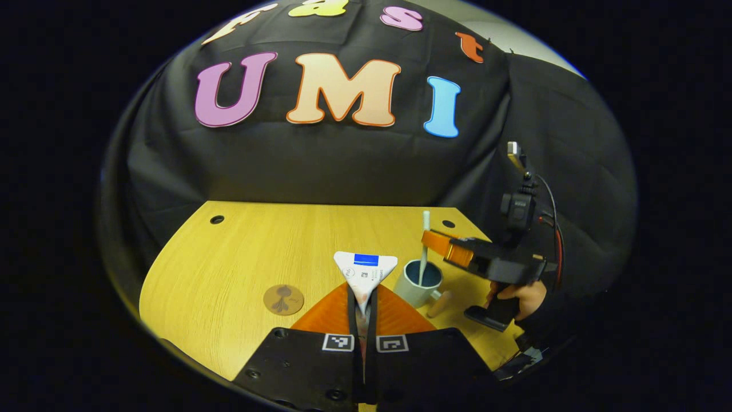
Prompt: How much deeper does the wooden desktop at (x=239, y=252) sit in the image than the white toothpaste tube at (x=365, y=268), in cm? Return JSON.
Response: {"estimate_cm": 23.1}

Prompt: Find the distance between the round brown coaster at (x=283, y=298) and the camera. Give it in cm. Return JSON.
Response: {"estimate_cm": 28.3}

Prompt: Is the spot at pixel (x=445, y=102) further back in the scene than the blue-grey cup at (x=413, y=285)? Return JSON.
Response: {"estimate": true}

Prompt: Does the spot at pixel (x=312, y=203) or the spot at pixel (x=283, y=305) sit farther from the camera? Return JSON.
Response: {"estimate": "spot at pixel (x=312, y=203)"}

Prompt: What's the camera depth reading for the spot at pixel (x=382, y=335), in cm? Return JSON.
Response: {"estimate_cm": 6.7}

